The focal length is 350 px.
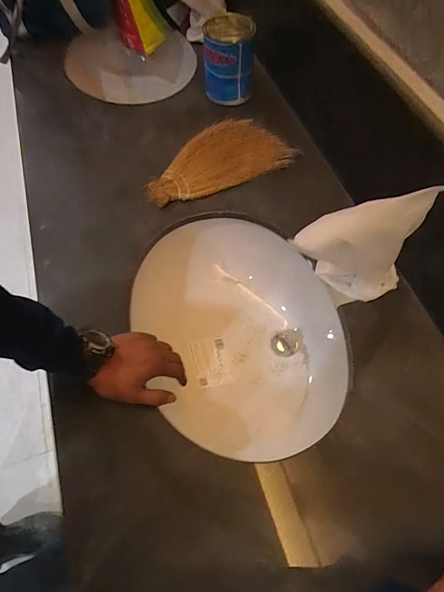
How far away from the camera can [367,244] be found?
0.43 m

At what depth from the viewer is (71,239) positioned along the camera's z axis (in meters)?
0.64

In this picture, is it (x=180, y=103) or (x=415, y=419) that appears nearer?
(x=415, y=419)

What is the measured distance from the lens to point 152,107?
82.1 centimetres

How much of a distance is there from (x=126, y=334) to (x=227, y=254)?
0.975ft

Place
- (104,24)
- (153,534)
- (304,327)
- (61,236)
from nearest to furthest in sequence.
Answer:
1. (153,534)
2. (61,236)
3. (304,327)
4. (104,24)

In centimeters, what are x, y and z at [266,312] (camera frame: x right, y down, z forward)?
(9.6, 3.7, 74.8)

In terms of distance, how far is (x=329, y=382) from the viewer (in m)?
0.64

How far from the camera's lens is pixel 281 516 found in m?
0.41

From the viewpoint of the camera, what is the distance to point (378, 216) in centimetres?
42.5

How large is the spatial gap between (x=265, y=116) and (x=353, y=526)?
0.83 metres

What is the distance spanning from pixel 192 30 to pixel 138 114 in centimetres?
32.0

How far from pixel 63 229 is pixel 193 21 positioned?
66.7 centimetres

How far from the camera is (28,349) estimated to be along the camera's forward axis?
41.3cm

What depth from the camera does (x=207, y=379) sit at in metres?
0.66

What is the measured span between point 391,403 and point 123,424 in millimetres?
369

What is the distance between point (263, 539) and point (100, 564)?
0.20m

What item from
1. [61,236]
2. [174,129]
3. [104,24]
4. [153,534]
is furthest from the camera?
[104,24]

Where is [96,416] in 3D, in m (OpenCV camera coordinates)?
(-0.170, 0.164, 0.464)

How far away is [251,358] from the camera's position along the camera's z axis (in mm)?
707

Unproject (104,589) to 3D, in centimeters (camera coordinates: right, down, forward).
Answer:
(-13.7, 34.0, 38.1)

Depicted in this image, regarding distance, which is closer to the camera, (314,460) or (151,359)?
(314,460)

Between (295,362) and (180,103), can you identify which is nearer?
(295,362)
